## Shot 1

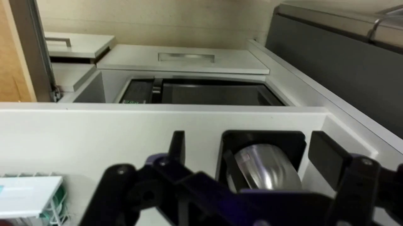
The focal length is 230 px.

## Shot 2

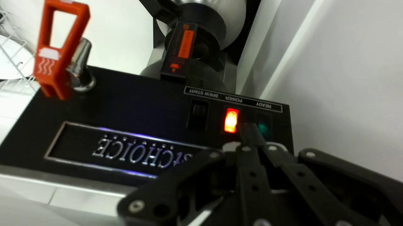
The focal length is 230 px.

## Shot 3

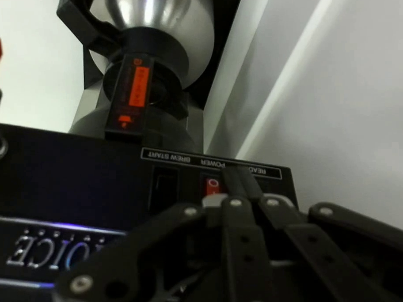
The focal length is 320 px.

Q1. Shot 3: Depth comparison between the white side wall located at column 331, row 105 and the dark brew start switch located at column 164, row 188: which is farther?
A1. white side wall

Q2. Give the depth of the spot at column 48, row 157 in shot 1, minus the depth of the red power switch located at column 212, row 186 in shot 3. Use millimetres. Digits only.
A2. 358

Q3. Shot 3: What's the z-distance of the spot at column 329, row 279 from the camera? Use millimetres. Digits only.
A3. 82

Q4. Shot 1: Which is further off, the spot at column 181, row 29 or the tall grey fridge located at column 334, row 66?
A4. spot at column 181, row 29

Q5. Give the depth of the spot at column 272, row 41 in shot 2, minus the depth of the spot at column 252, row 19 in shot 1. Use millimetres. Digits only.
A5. -727

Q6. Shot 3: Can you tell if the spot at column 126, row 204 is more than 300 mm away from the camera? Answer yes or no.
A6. no

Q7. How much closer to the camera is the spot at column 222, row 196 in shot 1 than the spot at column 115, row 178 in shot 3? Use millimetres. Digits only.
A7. 97

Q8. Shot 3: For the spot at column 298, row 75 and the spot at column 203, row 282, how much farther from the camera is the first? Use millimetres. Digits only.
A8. 300

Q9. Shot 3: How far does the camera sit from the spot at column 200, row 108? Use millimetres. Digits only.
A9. 591

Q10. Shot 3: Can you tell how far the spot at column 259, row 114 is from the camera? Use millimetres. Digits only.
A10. 451

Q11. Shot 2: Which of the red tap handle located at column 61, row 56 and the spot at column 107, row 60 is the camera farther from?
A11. spot at column 107, row 60

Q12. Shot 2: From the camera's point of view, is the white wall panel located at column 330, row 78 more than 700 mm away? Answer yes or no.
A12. no

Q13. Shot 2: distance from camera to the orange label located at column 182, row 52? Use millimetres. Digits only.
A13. 224

